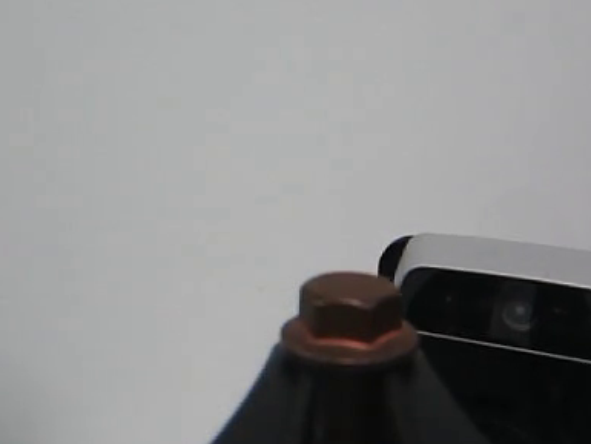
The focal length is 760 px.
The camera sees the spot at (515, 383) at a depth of 0.231 metres.
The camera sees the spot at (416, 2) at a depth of 0.594 metres.
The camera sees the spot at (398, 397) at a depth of 0.098 metres.
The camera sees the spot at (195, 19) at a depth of 0.617 metres.
